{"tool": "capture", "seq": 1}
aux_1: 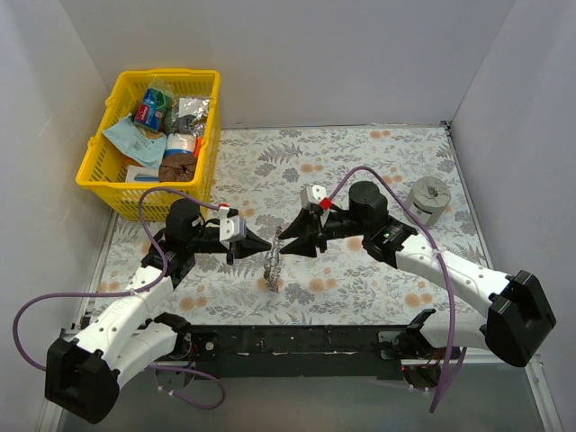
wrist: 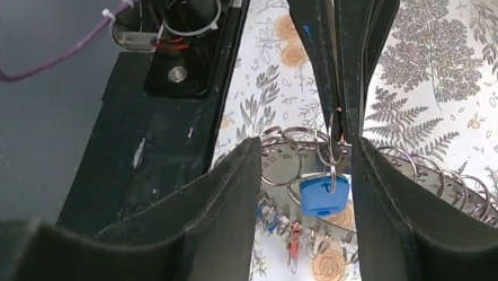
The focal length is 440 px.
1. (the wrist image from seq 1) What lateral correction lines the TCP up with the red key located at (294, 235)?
left 0.011 m
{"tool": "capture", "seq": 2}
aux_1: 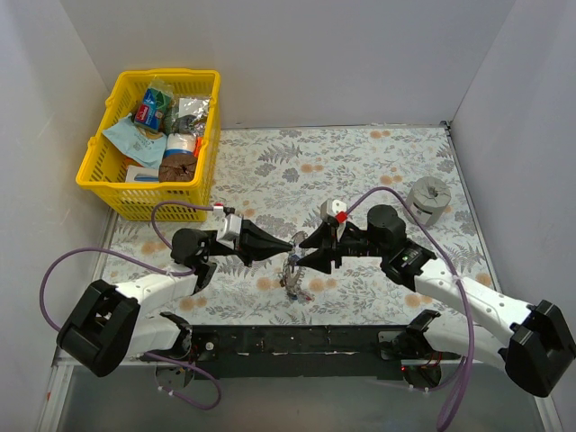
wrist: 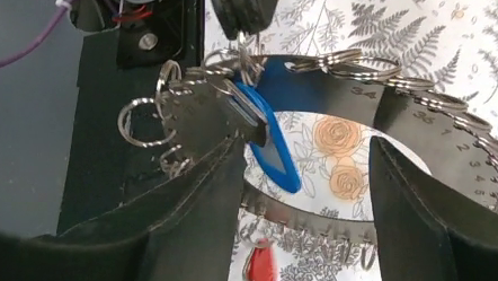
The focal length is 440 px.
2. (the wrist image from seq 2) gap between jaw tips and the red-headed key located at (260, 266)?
0.203 m
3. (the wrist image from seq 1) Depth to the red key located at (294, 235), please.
0.367 m
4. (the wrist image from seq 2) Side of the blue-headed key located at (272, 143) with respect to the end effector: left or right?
left
